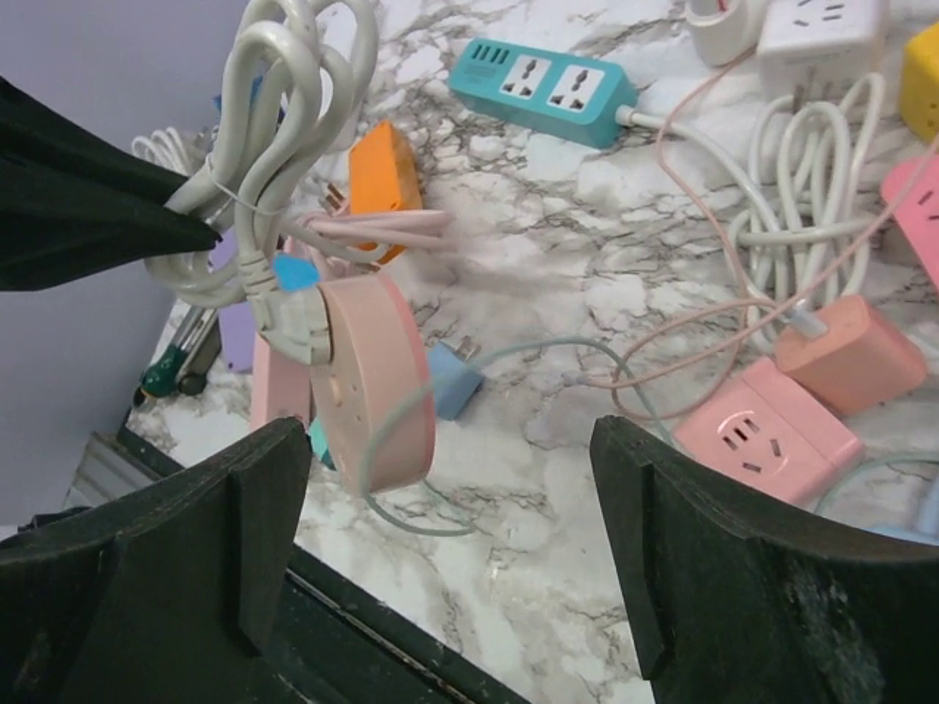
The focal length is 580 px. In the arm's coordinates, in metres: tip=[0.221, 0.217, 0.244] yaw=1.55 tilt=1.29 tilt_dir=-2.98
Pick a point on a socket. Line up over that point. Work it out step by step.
Socket: at (819, 44)
Spot straight below the gripper: (676, 507)
Error right in the image ≈ 0.120 m
Error up in the image ≈ 0.224 m
Image right, in the arm's axes = (cos(yaw), sin(yaw)) = (cos(1.55), sin(1.55)) = (0.021, 1.000)
Image up, in the arm's axes = (-sin(yaw), cos(yaw)) = (-1.000, 0.021)
Move = error right * image right + error up * image up = 0.120 * (0.021, 1.000) + 0.224 * (-1.000, 0.021) = (-0.221, 0.125) m
New position = tip + move = (0.221, 0.217) + (-0.221, 0.125) = (0.000, 0.342) m
Length of the move = sqrt((-0.221)^2 + 0.125^2) = 0.254 m
Lined up before the move (within 0.02 m)? 0.254 >= 0.02, so no
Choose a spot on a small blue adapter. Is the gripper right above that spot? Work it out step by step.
Small blue adapter: at (565, 96)
Spot straight below the gripper: (676, 507)
Error right in the image ≈ -0.029 m
Error up in the image ≈ 0.287 m
Image right, in the arm's axes = (cos(yaw), sin(yaw)) = (cos(1.55), sin(1.55)) = (0.021, 1.000)
Image up, in the arm's axes = (-sin(yaw), cos(yaw)) = (-1.000, 0.021)
Move = error right * image right + error up * image up = -0.029 * (0.021, 1.000) + 0.287 * (-1.000, 0.021) = (-0.288, -0.023) m
New position = tip + move = (0.221, 0.217) + (-0.288, -0.023) = (-0.067, 0.194) m
Length of the move = sqrt((-0.288)^2 + (-0.023)^2) = 0.289 m
Lined up (within 0.02 m)? 0.289 >= 0.02, so no
